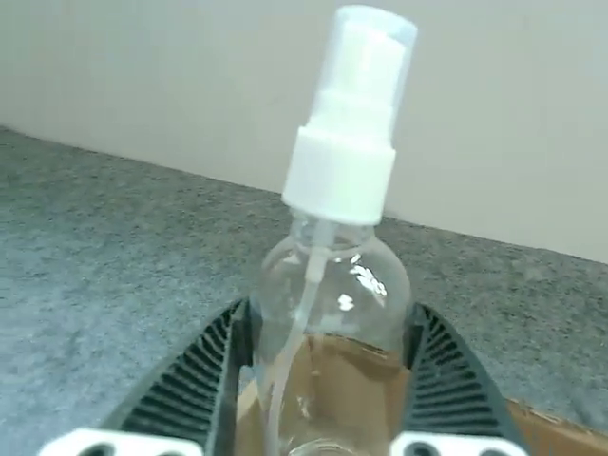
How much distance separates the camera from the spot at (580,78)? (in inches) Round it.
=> About 9 in.
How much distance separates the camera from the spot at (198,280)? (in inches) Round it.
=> About 10 in.
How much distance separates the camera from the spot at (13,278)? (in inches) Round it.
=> About 10 in.
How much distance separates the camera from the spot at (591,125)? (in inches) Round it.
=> About 9 in.
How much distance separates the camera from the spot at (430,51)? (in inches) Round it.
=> About 10 in.
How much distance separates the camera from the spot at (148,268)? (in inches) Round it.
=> About 10 in.
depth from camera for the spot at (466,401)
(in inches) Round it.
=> Around 3 in.
